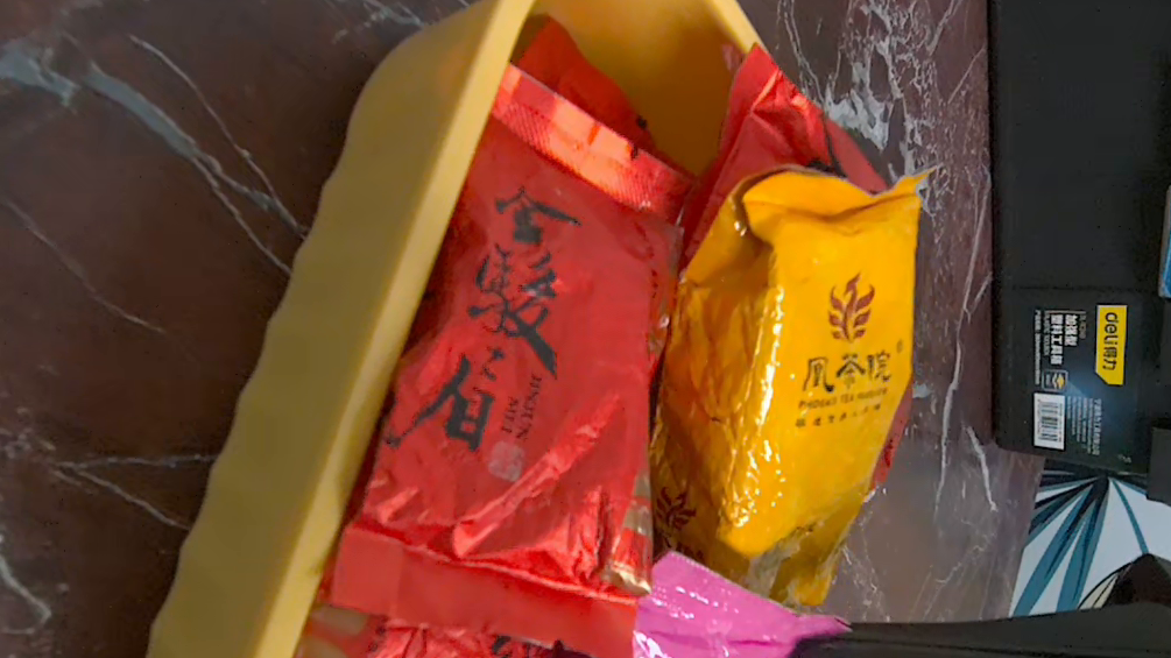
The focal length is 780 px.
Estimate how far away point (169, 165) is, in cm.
15.6
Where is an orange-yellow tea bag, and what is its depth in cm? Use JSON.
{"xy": [787, 365], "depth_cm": 15.3}
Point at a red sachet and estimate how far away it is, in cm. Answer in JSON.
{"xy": [499, 535], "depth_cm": 12.7}
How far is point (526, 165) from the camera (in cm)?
14.3
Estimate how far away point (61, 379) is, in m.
0.147
